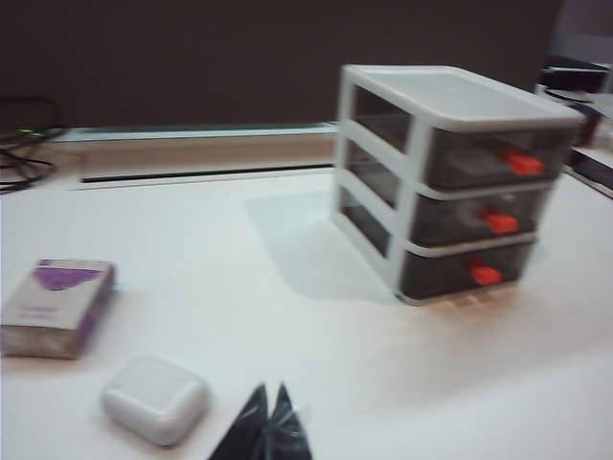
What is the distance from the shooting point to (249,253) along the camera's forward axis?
412 mm

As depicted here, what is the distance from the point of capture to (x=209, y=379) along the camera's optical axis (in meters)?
0.28

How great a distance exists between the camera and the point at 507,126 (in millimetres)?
301

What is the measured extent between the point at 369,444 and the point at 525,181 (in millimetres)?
226

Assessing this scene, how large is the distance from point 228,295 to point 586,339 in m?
0.29

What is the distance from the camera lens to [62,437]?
0.788 feet

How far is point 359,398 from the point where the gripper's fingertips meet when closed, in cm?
20.3

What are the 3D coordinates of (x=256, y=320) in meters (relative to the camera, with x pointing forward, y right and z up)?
(0.334, -0.045, -0.069)

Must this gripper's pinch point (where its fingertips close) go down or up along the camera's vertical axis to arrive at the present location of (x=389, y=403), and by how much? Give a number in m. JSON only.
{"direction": "down", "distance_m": 0.073}

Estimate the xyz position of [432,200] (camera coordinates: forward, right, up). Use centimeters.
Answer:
(32.1, 8.7, 2.2)

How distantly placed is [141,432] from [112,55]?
0.49m

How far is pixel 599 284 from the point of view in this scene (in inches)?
16.51

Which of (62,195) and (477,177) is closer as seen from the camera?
(477,177)

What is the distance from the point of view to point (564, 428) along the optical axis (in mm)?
275

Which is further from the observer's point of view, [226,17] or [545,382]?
[226,17]

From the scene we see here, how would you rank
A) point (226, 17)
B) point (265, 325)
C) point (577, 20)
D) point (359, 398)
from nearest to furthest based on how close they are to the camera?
point (359, 398) < point (265, 325) < point (226, 17) < point (577, 20)

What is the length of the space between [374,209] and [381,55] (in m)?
0.39

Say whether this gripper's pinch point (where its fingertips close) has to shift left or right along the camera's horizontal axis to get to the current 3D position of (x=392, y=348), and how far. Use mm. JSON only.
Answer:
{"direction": "right", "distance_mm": 67}

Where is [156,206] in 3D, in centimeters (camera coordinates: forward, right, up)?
(47.2, -17.1, 2.7)

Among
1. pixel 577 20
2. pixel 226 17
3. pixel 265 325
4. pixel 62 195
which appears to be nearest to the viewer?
pixel 265 325

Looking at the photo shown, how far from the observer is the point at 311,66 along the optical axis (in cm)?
65.2

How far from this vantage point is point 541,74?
809 millimetres

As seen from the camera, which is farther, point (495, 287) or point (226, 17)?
point (226, 17)

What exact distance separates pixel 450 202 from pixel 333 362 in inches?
5.73

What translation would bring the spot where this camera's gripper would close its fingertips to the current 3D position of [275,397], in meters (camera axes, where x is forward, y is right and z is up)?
(0.181, -0.016, -0.067)

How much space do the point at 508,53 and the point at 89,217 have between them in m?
0.70

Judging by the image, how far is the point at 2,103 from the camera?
0.55 meters
